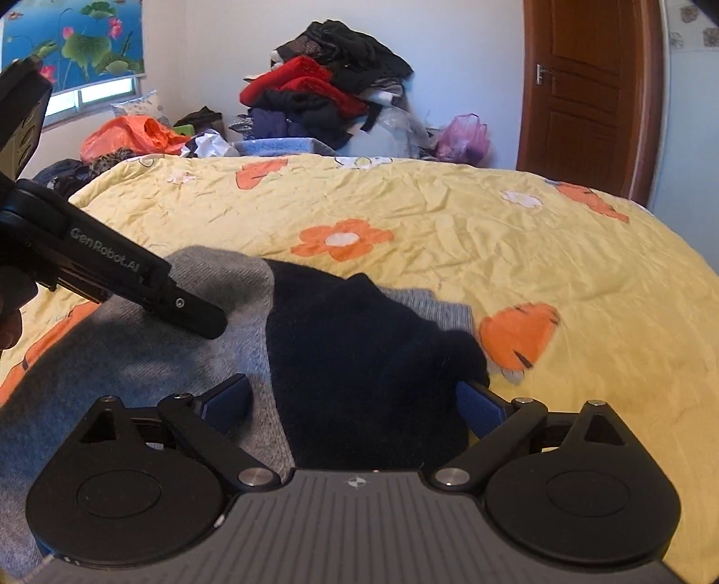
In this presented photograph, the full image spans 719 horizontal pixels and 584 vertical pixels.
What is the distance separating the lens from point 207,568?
3.2cm

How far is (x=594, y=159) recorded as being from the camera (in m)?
1.719

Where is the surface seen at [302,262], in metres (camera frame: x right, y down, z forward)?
(-0.047, -0.034, 0.294)

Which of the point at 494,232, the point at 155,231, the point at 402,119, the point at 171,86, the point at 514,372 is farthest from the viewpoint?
the point at 171,86

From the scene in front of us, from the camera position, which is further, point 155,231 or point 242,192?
point 242,192

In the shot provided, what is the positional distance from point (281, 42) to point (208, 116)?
0.852 metres

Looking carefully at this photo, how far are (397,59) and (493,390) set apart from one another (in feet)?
7.491

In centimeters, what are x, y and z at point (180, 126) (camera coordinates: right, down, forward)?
(-138.3, -138.3, 213.5)

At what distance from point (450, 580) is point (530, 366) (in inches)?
6.78

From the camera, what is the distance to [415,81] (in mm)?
1865

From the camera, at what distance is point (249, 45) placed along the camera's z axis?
6.383 ft

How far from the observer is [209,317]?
0.496ft

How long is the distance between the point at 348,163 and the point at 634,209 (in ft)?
1.782

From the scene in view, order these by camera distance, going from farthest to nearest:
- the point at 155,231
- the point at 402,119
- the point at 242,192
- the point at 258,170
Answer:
the point at 402,119 → the point at 258,170 → the point at 242,192 → the point at 155,231

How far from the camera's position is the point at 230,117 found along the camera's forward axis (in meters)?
2.365

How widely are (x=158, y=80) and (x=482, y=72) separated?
2452mm

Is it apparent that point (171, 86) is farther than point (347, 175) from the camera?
Yes

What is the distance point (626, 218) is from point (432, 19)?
2088 mm

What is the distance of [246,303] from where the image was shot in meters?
0.178

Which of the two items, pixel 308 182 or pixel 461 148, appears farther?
pixel 461 148

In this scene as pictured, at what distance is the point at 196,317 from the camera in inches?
5.74

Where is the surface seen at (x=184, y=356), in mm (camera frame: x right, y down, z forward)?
(-79, 26, 140)

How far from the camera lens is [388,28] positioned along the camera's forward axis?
1.684 meters
